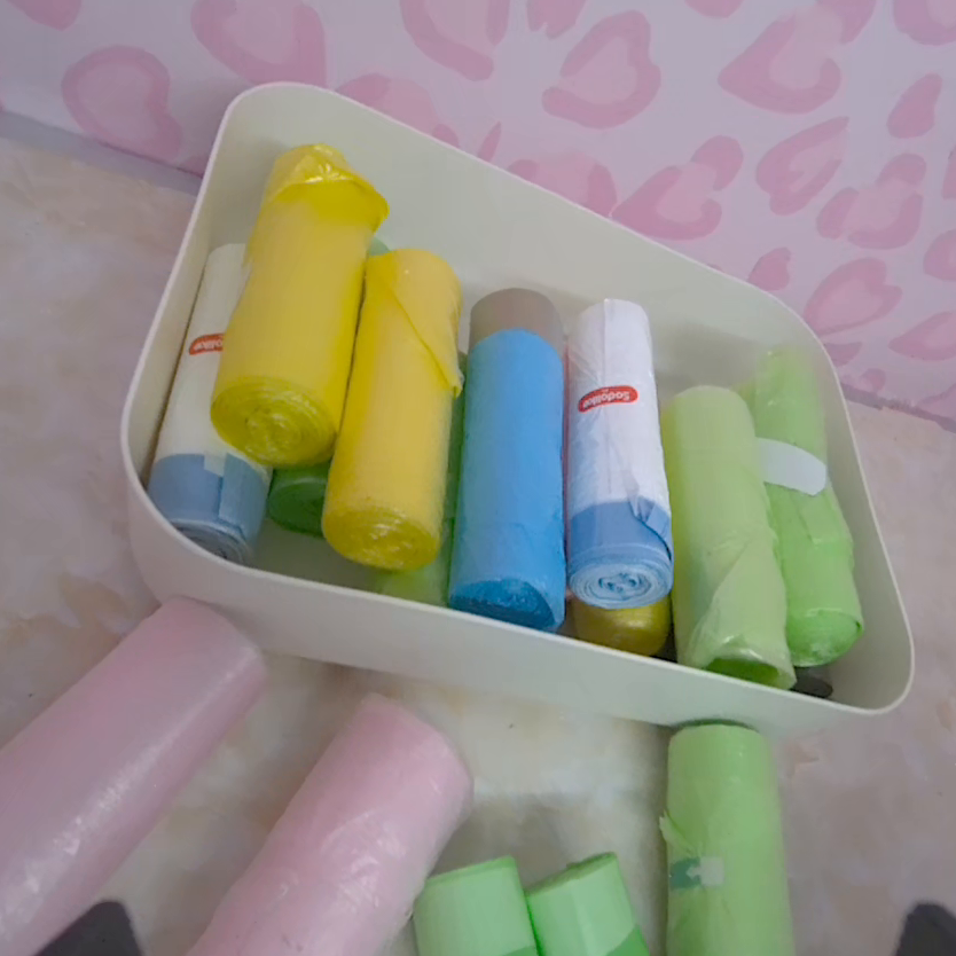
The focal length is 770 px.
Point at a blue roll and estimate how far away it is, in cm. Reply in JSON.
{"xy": [511, 570], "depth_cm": 28.2}
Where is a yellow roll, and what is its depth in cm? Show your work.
Location: (290, 335)
Endpoints: (264, 464), (332, 149)
Apparent size = sqrt((332 - 264)^2 + (464 - 149)^2) = 322 px
Actual size ≈ 13.0 cm
Distance = focal length * actual size / apparent size = 770 * 13.0 / 322 = 31.1 cm
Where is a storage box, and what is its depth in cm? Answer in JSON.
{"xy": [511, 235], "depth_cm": 43.7}
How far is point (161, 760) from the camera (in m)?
0.240
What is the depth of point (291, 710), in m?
0.306
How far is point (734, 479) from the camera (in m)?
0.356
